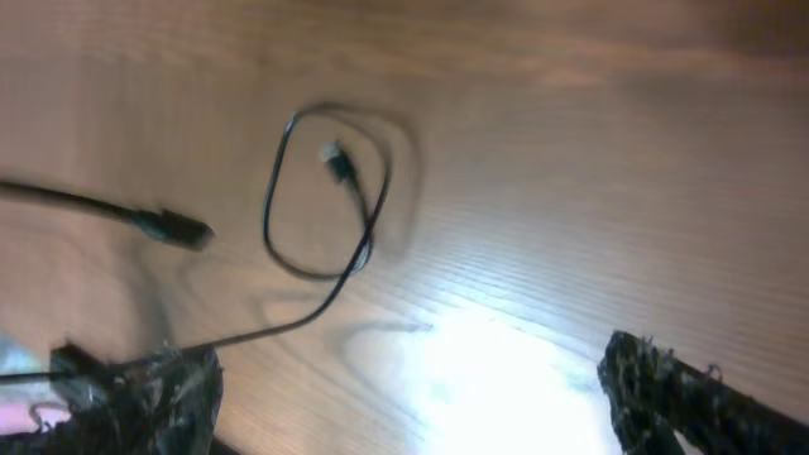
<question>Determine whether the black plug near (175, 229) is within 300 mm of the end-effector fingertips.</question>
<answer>No.</answer>
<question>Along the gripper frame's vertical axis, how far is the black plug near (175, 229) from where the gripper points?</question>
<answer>111 mm down.</answer>
